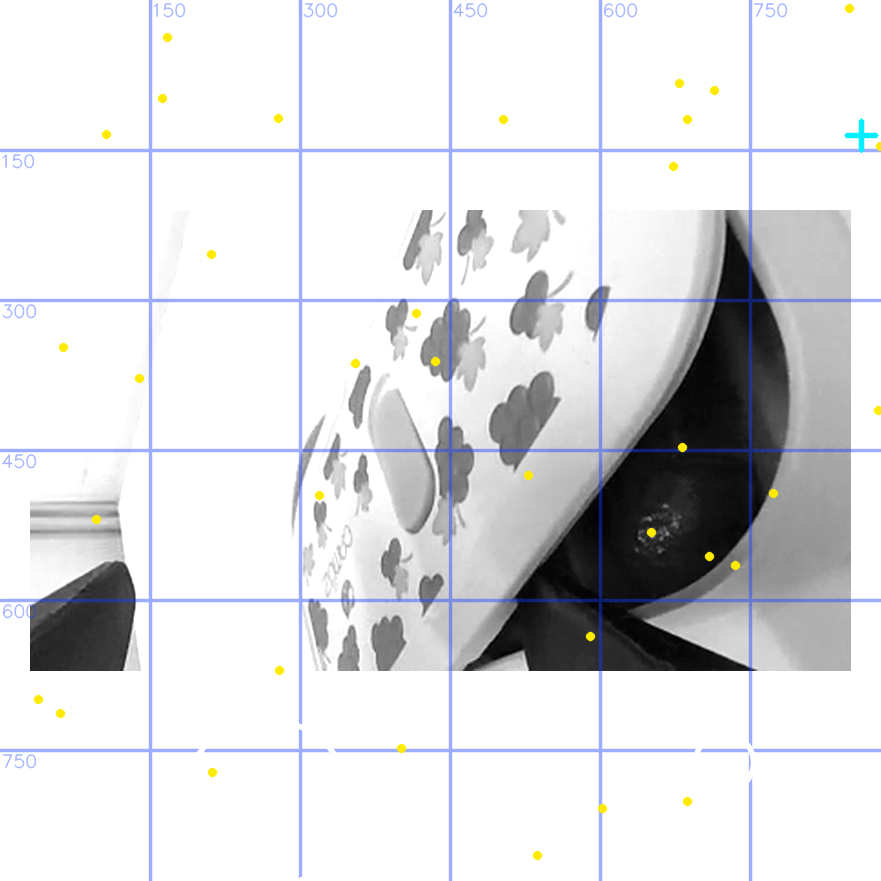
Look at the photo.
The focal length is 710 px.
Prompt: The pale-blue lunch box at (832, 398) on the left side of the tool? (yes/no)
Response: No.

